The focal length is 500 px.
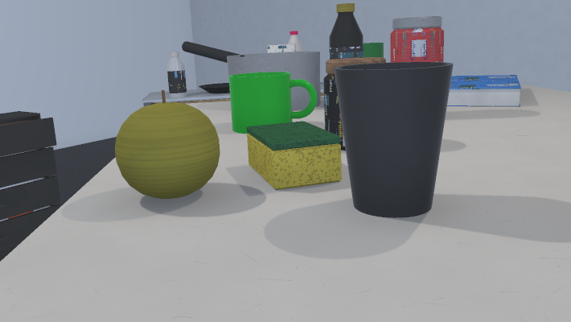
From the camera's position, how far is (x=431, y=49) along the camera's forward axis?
680 mm

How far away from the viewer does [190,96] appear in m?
1.685

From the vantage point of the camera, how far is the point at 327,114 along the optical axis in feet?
1.798

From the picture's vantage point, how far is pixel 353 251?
0.292 metres

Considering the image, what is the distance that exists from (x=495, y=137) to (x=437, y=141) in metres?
0.281

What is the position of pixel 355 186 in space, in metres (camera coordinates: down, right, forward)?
(0.018, 0.049, 0.352)

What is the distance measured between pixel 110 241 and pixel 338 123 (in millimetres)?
288

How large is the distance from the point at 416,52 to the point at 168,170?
43.7 cm

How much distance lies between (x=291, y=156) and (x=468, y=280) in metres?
0.190

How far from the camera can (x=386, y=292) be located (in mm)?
244

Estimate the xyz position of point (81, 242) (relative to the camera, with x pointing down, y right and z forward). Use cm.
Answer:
(5.2, -13.1, 32.2)

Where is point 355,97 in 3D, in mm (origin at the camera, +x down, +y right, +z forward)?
(-41, 46, 324)

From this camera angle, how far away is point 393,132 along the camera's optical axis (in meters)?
0.320

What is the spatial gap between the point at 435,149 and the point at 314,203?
9.8cm

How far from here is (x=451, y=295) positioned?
0.239 m

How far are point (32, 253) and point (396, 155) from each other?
236mm

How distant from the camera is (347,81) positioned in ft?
1.070

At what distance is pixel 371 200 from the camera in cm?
34.3
